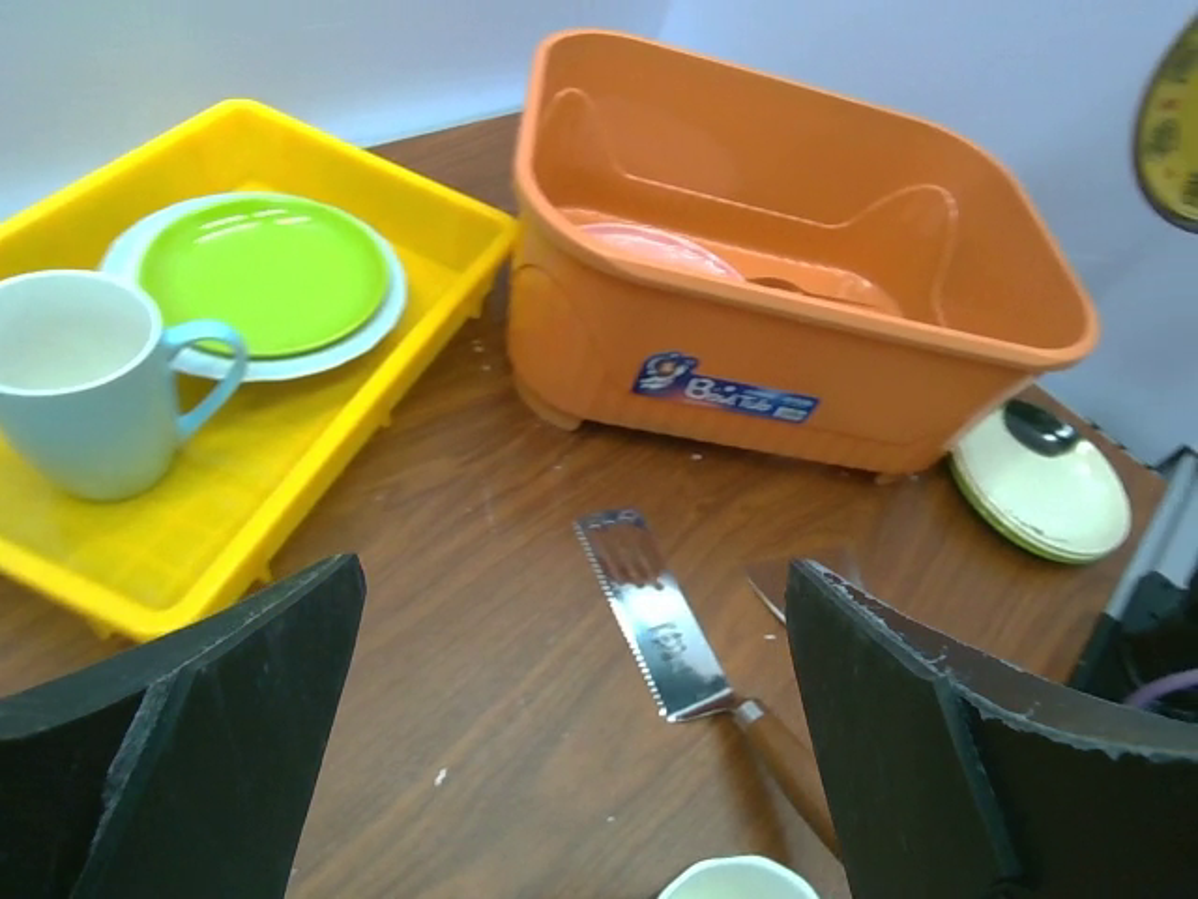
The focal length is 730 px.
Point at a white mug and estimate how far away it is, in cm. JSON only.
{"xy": [88, 401], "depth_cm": 32.7}
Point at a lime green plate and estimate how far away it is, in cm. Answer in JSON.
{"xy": [289, 270], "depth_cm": 48.4}
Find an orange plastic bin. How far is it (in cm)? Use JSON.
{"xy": [895, 291], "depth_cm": 66.8}
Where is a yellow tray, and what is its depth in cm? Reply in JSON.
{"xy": [152, 562], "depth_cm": 38.4}
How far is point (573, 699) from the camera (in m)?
0.402
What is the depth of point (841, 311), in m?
0.395
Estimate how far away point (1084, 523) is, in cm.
57.1
